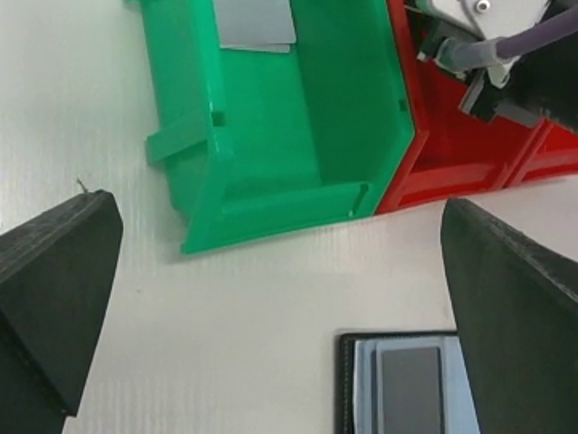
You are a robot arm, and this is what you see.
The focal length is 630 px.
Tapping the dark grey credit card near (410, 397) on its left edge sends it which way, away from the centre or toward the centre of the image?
Away from the centre.
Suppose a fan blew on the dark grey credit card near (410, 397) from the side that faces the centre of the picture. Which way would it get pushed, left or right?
Right.
